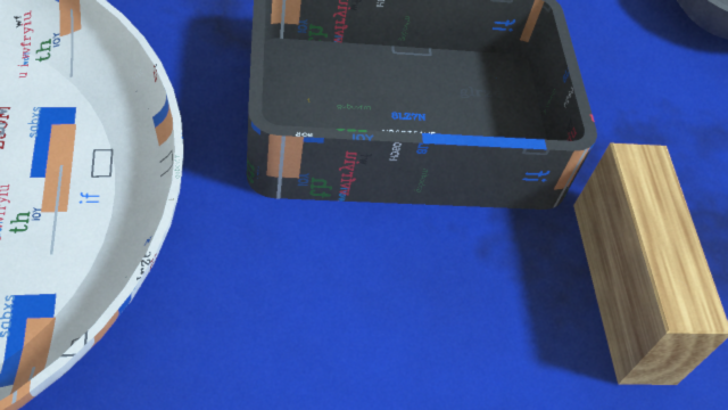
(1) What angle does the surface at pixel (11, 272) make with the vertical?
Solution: Approximately 90°
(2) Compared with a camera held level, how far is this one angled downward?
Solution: Approximately 53°
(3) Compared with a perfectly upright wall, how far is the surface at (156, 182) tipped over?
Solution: Approximately 48°
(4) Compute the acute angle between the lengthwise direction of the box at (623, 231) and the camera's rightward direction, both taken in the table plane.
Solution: Approximately 87°
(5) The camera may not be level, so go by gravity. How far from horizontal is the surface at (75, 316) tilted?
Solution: Approximately 29°
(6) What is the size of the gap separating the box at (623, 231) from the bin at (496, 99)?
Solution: Approximately 0.5 centimetres
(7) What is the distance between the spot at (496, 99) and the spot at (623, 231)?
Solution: Approximately 9.9 centimetres
